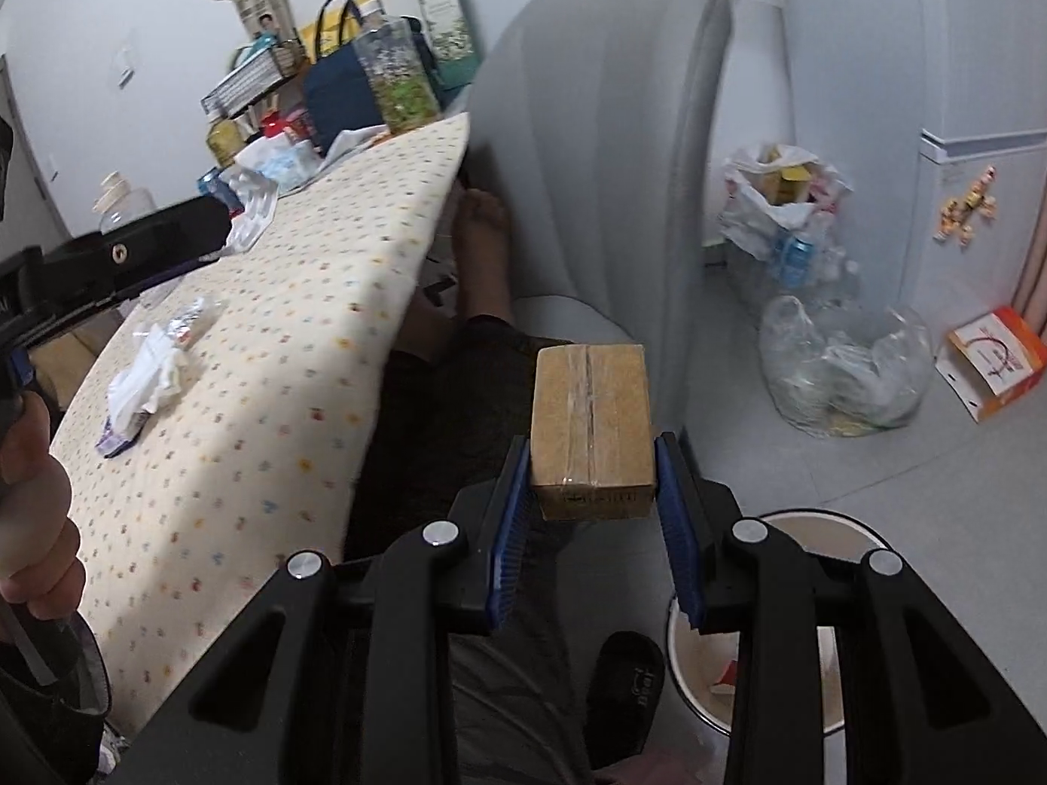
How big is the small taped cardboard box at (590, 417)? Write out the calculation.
Physical span ~ 4.9 cm
Edges: (589, 344), (593, 519)
Apparent span = sqrt((593 - 589)**2 + (519 - 344)**2) = 175 px
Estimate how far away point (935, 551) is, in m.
0.613
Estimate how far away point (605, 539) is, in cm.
85.3
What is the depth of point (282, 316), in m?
0.293
